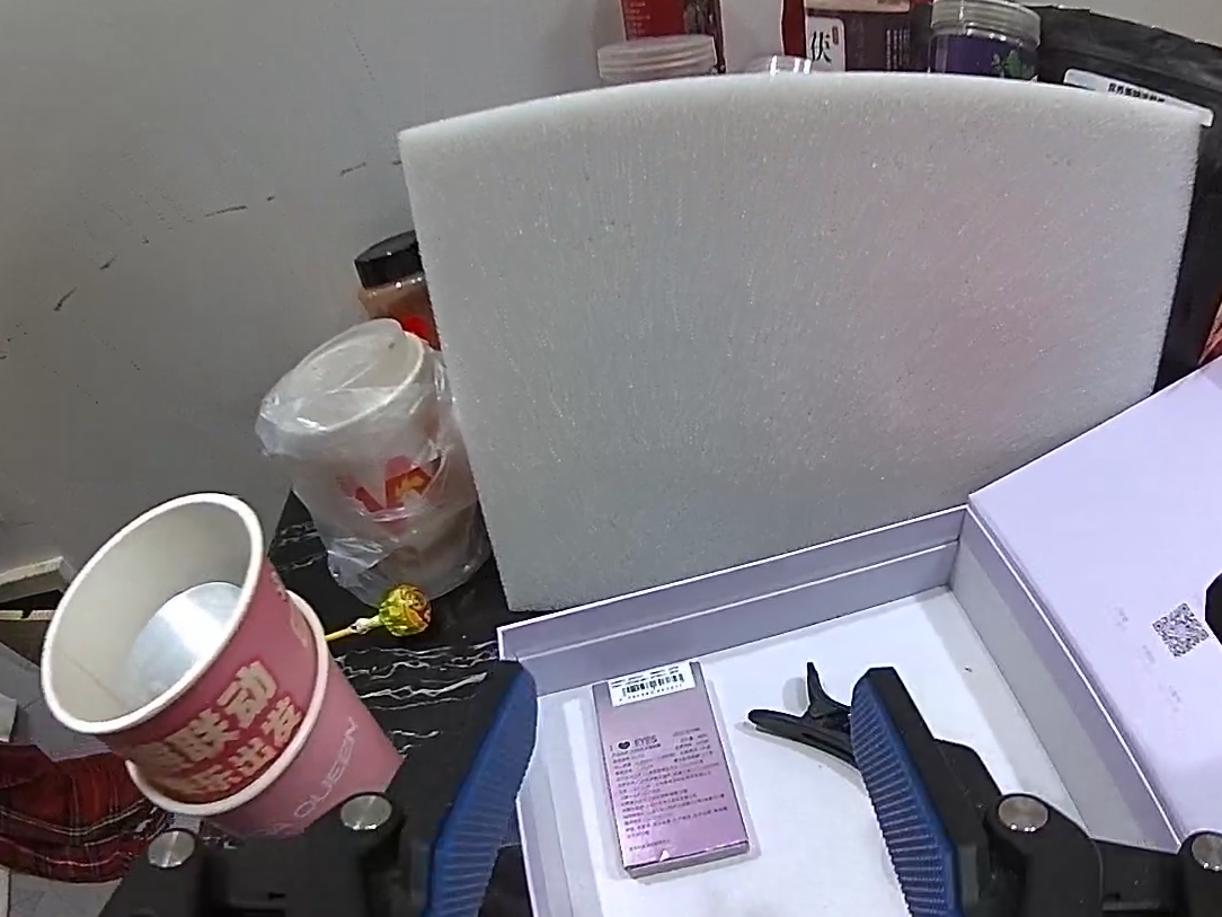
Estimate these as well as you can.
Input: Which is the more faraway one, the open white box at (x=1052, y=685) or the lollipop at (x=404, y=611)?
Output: the lollipop
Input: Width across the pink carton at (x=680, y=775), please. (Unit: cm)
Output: 5.2 cm
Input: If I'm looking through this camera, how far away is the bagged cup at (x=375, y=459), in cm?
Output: 30.4 cm
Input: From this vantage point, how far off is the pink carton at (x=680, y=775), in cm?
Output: 26.5 cm
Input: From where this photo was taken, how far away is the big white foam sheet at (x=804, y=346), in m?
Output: 0.276 m
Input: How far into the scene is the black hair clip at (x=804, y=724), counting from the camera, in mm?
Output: 274 mm
